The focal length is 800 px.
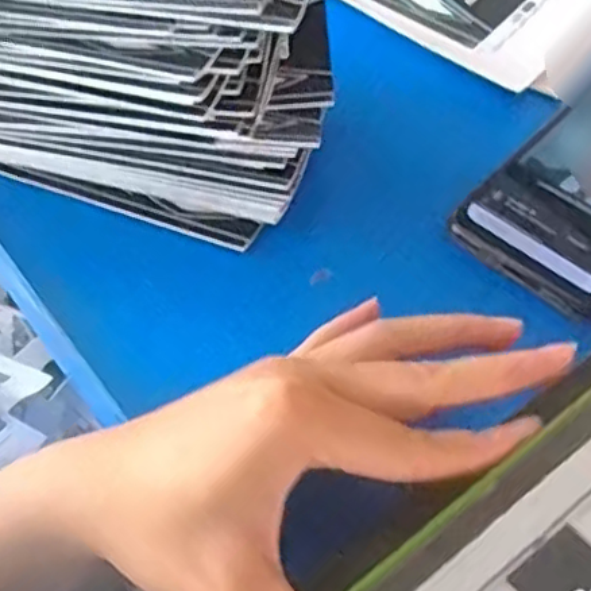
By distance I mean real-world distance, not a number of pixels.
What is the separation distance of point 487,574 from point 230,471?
0.09 metres

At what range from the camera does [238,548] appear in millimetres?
238

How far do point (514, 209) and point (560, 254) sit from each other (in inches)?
1.14

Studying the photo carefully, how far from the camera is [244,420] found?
0.808ft

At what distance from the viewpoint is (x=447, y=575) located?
249 mm

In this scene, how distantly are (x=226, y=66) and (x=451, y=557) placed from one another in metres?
0.20

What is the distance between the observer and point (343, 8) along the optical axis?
40.8cm

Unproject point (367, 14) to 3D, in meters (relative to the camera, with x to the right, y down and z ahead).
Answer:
(0.035, -0.141, 0.412)

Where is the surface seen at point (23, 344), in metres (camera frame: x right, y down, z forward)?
(-0.288, 0.053, 0.821)

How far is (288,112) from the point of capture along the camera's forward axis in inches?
14.74

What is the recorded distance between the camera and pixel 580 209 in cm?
37.4

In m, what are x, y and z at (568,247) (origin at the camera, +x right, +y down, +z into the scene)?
(0.118, -0.020, 0.364)

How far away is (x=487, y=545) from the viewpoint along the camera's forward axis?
25.6 centimetres

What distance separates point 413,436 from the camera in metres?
0.26

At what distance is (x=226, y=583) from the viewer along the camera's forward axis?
234 mm
